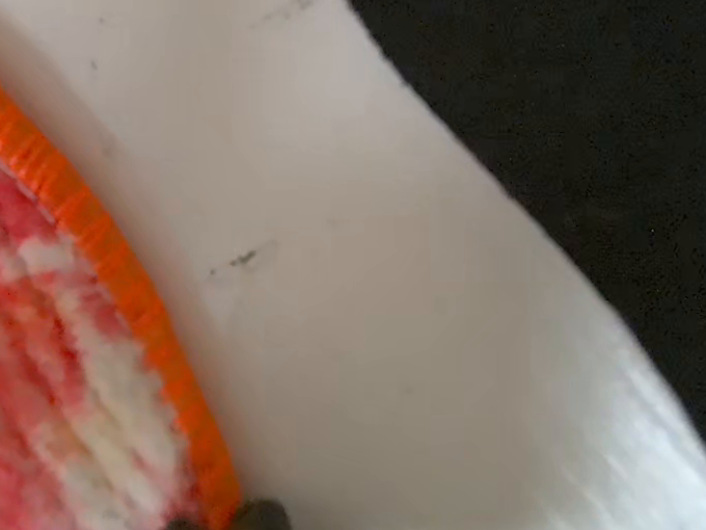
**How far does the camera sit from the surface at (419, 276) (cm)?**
I'd estimate 9.0 centimeters.

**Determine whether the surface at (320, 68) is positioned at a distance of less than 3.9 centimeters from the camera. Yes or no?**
no

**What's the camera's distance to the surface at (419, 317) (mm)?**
I'd estimate 91 millimeters.

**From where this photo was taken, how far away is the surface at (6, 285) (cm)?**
About 9.1 centimeters.

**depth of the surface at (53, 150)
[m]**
Estimated at 0.087 meters.

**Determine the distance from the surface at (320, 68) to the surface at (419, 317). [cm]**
Roughly 3.1 centimeters in a straight line.

